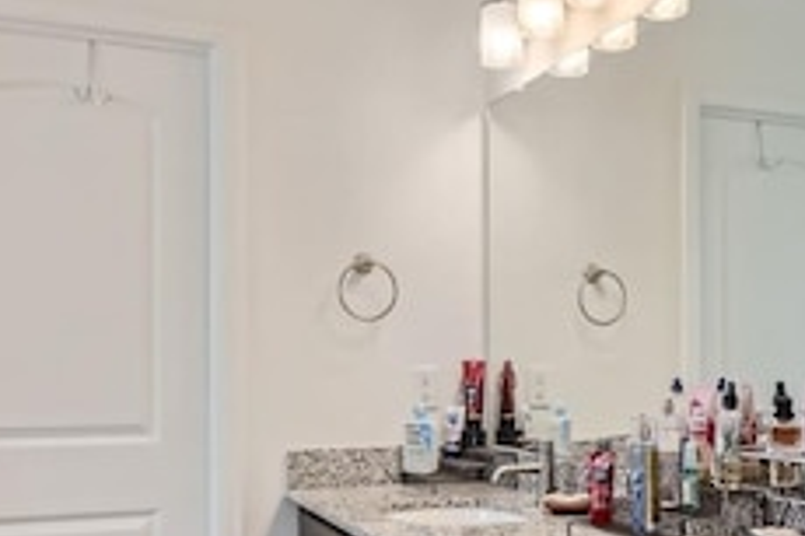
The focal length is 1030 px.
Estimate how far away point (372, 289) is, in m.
2.73
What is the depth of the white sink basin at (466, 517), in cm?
225.9
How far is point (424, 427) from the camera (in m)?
2.70
